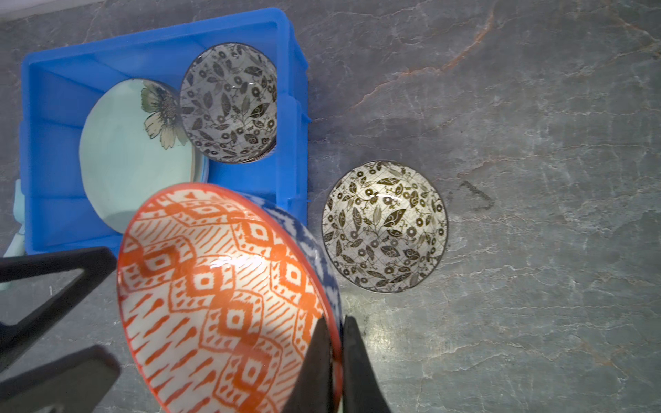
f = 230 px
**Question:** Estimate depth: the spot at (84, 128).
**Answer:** That's 0.332 m.

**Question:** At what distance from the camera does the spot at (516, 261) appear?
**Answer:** The spot at (516, 261) sits about 0.261 m away.

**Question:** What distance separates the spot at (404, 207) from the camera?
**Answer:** About 0.258 m from the camera.

